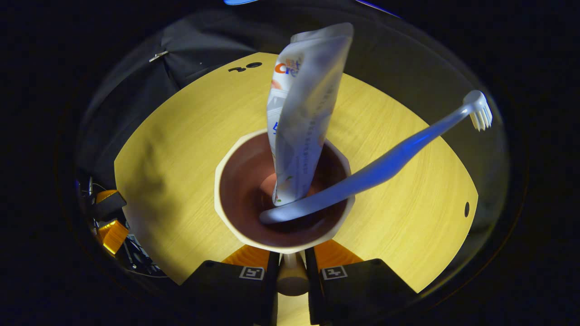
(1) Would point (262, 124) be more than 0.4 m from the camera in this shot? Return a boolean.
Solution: false
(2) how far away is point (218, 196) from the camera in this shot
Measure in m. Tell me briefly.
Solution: It's about 0.07 m away.
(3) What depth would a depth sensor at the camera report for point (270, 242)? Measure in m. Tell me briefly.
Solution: 0.07 m from the camera.
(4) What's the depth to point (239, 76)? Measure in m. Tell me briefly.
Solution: 0.33 m.
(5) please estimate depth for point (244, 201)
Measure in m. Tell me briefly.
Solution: Roughly 0.10 m.
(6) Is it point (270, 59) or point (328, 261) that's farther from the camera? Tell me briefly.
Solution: Point (270, 59), I'd say.
